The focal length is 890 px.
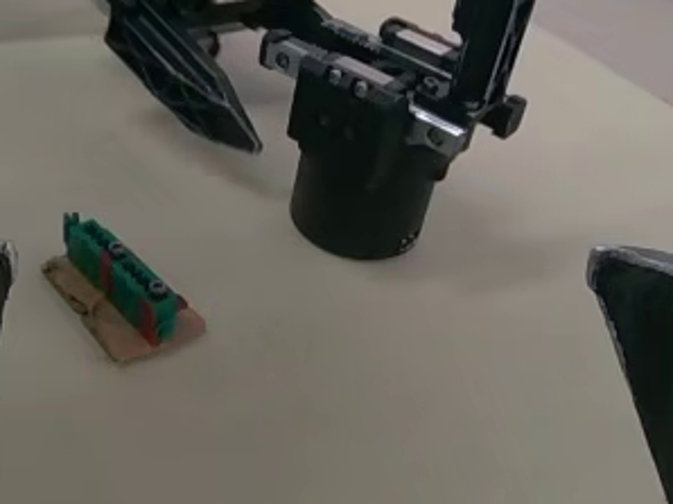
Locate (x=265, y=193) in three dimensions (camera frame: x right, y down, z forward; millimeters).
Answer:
(-26, -21, 322)

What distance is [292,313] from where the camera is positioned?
0.28m

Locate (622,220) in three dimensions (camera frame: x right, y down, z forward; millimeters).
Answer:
(107, -12, 346)

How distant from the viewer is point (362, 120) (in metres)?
0.27

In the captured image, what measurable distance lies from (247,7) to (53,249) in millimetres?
135

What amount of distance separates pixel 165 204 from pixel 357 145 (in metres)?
0.07

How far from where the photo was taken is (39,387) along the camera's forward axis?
234mm

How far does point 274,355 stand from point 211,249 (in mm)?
51

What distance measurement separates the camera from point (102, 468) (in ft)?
0.71

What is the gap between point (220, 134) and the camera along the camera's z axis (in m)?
0.32

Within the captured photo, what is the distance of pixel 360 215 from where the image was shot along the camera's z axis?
0.29 meters

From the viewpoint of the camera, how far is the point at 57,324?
0.25 meters

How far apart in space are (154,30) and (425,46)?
0.10m

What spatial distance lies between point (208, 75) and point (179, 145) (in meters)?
0.04

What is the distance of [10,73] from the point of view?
0.36 metres

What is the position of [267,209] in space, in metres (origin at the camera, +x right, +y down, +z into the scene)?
(-0.025, -0.015, 0.315)

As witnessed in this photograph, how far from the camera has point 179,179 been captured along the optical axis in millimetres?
321
